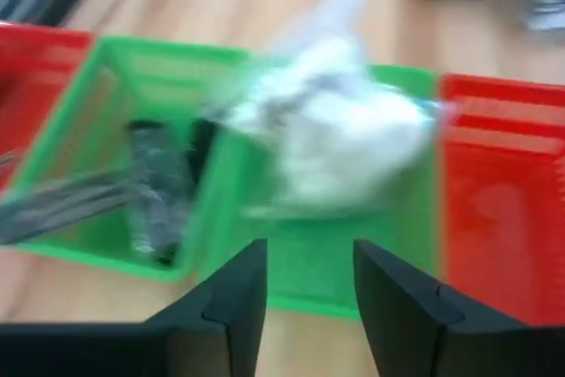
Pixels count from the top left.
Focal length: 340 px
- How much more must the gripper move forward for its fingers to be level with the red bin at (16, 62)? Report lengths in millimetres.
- 194 millimetres
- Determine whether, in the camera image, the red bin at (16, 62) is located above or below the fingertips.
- above
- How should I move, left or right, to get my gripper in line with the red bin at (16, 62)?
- left
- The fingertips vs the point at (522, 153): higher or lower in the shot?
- lower
